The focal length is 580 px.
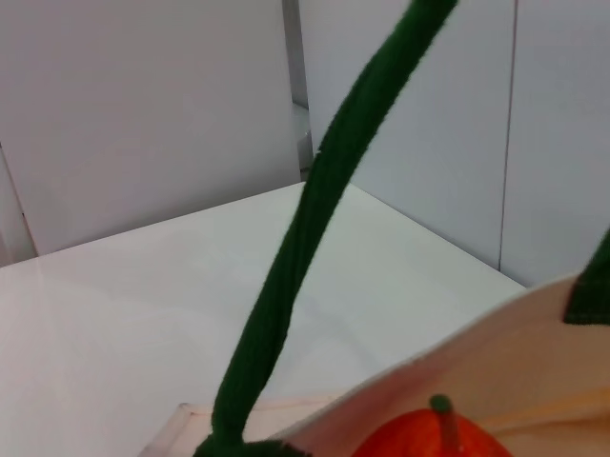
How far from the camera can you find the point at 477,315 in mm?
507

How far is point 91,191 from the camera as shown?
73.0 cm

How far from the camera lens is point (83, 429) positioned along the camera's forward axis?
0.44 metres

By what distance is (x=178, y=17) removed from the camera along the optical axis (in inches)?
28.13

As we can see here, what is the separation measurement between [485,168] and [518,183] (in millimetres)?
42

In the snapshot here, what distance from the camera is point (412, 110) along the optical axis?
62.9cm

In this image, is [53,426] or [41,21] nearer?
[53,426]

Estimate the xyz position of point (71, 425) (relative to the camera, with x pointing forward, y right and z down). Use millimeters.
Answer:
(442, -182, 148)

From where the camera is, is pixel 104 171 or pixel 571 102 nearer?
pixel 571 102

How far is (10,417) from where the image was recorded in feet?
1.50

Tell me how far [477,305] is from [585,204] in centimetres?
12.7

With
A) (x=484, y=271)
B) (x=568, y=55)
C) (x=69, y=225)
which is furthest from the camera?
(x=69, y=225)

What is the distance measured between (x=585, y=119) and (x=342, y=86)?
0.38m

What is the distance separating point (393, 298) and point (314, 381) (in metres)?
0.13

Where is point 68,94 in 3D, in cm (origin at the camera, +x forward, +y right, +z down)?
(67.9, -28.3, -15.8)

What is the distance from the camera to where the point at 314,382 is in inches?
17.89

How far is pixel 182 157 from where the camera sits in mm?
779

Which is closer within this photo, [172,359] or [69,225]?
[172,359]

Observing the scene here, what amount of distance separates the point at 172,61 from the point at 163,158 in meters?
0.12

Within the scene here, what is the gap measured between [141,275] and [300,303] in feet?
0.64

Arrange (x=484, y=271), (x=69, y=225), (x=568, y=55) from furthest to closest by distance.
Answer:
1. (x=69, y=225)
2. (x=484, y=271)
3. (x=568, y=55)

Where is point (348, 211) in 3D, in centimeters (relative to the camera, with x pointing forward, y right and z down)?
(72.2, 4.6, -2.3)

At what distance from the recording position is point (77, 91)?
0.68m
